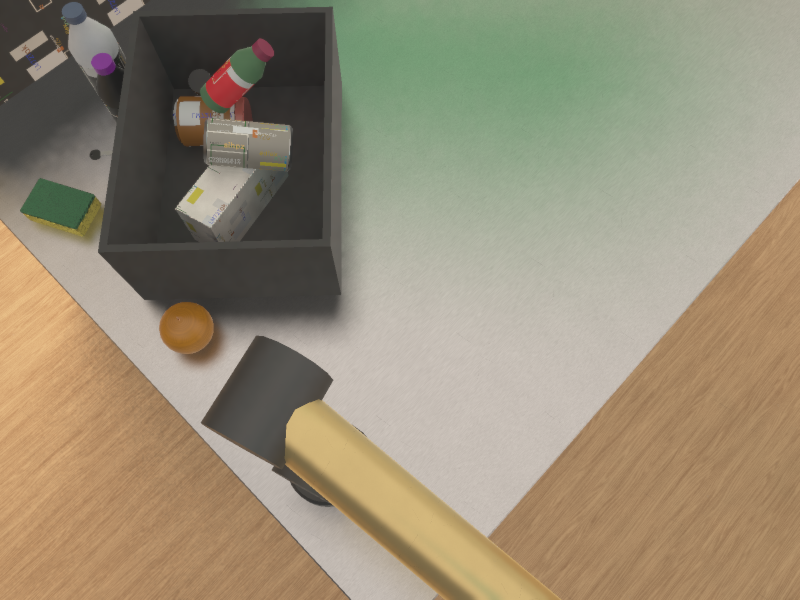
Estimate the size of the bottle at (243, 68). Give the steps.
Real span ≈ 13.4 cm
Opposite edges: (207, 105), (269, 44)
Span in pixels = √((269 - 207)² + (105 - 44)²) = 87 px
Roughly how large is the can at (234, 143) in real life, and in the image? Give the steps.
Real span ≈ 12.1 cm
Opposite edges: (204, 141), (292, 148)
Span in pixels = √((292 - 204)² + (148 - 141)²) = 88 px
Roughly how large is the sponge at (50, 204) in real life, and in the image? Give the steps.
Real span ≈ 10.5 cm
Opposite edges: (28, 197), (93, 217)
Span in pixels = √((93 - 28)² + (217 - 197)²) = 68 px
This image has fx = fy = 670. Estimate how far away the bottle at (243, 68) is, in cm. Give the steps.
Depth = focal length × real span / span in pixels = 670 × 13.4 / 87 = 103.2 cm
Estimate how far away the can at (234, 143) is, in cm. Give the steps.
Depth = focal length × real span / span in pixels = 670 × 12.1 / 88 = 92.1 cm
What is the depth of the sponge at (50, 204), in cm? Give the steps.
Depth = focal length × real span / span in pixels = 670 × 10.5 / 68 = 103.5 cm
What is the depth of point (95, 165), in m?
1.114
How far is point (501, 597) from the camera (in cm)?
56.0
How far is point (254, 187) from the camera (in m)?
1.015
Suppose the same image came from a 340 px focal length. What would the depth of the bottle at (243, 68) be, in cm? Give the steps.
Depth = focal length × real span / span in pixels = 340 × 13.4 / 87 = 52.4 cm
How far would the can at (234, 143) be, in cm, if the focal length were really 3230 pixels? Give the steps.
Depth = focal length × real span / span in pixels = 3230 × 12.1 / 88 = 444.1 cm
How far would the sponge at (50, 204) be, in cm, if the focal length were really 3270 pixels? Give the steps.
Depth = focal length × real span / span in pixels = 3270 × 10.5 / 68 = 504.9 cm
